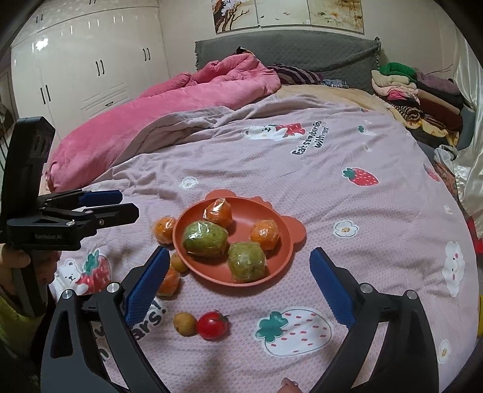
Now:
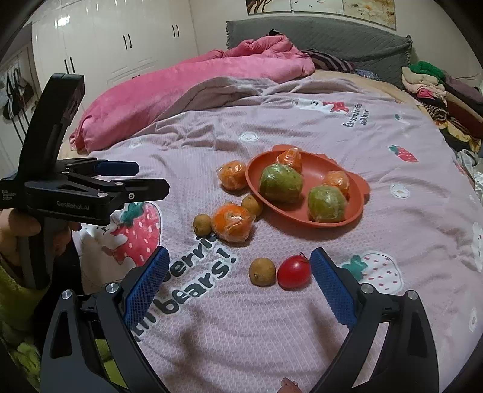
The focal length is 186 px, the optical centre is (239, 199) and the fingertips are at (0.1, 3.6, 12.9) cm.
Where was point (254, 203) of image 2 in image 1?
[179, 261]
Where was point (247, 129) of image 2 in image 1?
[188, 174]
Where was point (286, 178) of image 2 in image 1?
[205, 238]
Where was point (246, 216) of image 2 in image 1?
[171, 274]
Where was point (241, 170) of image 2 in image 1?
[169, 227]
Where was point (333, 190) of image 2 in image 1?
[251, 247]
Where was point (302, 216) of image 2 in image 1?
[223, 272]
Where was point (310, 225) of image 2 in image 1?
[225, 285]
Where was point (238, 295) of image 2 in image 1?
[167, 341]
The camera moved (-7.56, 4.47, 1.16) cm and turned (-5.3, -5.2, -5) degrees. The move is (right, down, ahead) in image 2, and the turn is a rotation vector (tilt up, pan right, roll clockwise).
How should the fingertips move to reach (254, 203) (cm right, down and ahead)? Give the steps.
In image 1: (179, 261)
Lens distortion: too large to triangulate
Depth by eye ≈ 20.5 cm
Right of the camera = (x − centre x) × depth ÷ focal length = (254 − 239) × 20.5 ÷ 186 = 1.7 cm
Down from the camera = (y − centre y) × depth ÷ focal length = (203 − 199) × 20.5 ÷ 186 = 0.4 cm
From the fingertips = (right, down, depth) − fingertips = (1.7, 0.4, 20.5) − (0.1, 3.6, 12.9) = (1.6, -3.2, 7.6) cm
Between the fingers? no
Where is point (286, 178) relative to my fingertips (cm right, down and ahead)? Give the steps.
In image 1: (205, 238)
Lens distortion: small
Without the rotation = (205, 238) rotated by (5.3, 5.2, 5) degrees = (220, 218)
Disparity in x = 220 − 286 = -66 px
Pixels from centre = 220 − 239 = -19 px
Depth = (focal length × move right − pixels from centre × move ahead) ÷ disparity = (186 × (-7.56) − (-19) × 1.16) ÷ (-66) = (-1406.16 − (-22.04)) ÷ (-66) = -1384.12 ÷ (-66) = 21.0 cm
Right of the camera ≈ 5.6 cm
Down from the camera ≈ -2.4 cm
From the fingertips = (right, down, depth) − fingertips = (5.6, -2.4, 21.0) − (0.1, 3.6, 12.9) = (5.5, -6.0, 8.1) cm
Between the fingers? no
